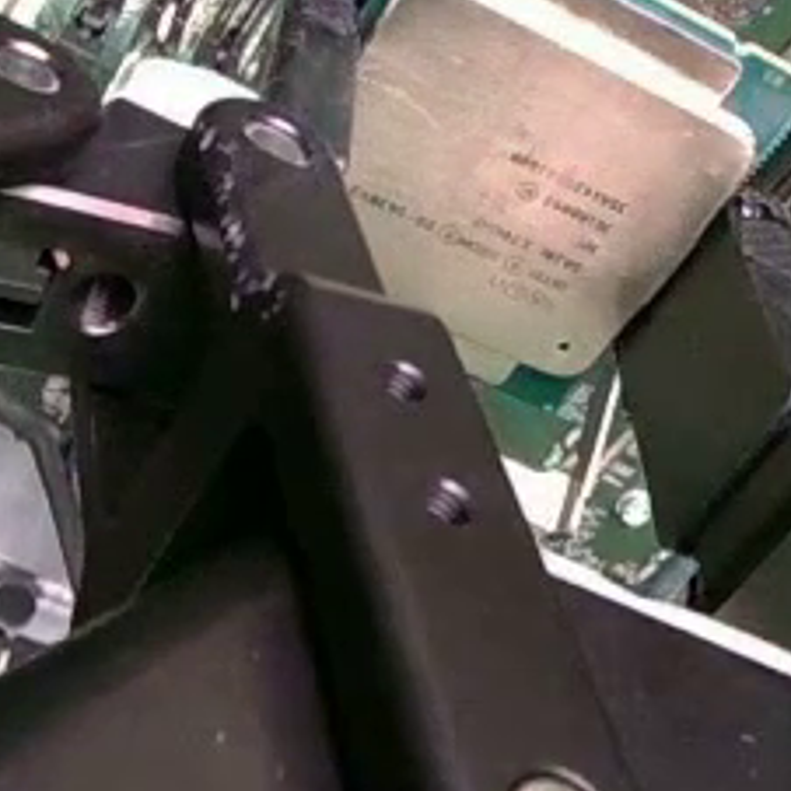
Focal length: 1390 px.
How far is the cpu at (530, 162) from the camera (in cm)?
15.3
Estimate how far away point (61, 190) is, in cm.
10.4
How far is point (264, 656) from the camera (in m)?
0.07
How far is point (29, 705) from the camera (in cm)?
6.4
